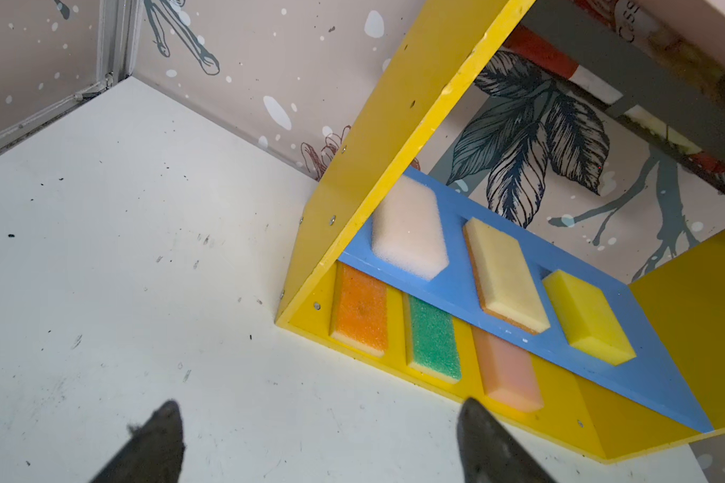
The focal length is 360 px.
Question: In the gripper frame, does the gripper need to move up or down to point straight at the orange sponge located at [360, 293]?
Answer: down

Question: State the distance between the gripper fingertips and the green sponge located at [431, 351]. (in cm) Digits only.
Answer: 40.2

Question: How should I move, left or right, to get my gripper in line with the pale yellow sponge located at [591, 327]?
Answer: right

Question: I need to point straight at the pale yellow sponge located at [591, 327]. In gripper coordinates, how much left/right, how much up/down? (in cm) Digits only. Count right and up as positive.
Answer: [29.7, -19.0]

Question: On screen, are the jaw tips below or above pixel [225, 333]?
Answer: below

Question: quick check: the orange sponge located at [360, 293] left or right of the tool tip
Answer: right

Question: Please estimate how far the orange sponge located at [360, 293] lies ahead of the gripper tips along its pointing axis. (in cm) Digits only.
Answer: 30.3

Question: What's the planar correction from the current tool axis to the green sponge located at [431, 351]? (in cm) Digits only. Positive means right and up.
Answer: [14.8, -26.4]

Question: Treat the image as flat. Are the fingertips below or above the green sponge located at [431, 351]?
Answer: below

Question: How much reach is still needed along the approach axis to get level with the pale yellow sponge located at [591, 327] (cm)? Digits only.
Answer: 22.6

